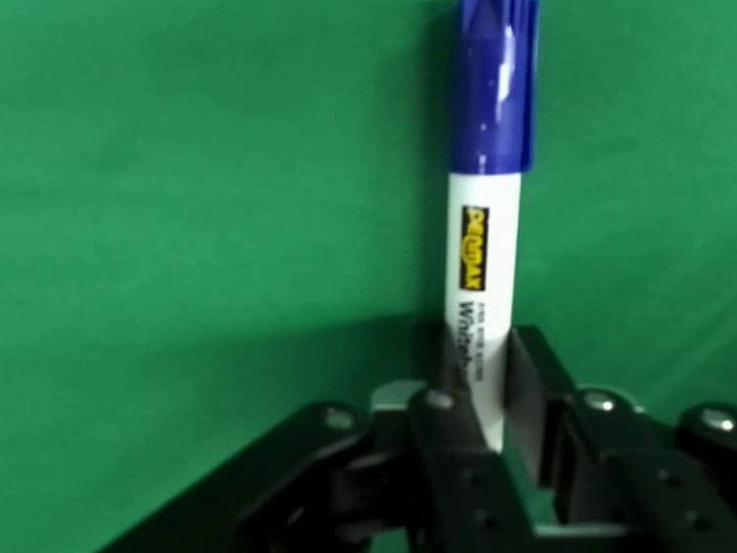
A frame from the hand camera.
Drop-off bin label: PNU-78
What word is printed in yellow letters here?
PENMAX
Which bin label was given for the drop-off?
The drop-off bin label is PNU-78.
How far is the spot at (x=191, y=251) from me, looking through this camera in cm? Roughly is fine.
16
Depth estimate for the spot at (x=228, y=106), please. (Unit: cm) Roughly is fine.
16
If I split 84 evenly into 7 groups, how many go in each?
Each group gets 12.
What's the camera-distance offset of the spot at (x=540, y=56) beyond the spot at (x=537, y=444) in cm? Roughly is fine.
2
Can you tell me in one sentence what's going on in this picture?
A white marker with a blue cap sits between the black jaws of a gripper, against a green surface.
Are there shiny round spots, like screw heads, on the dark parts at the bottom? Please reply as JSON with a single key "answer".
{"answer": "yes"}
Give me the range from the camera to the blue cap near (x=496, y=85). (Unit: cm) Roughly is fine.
15
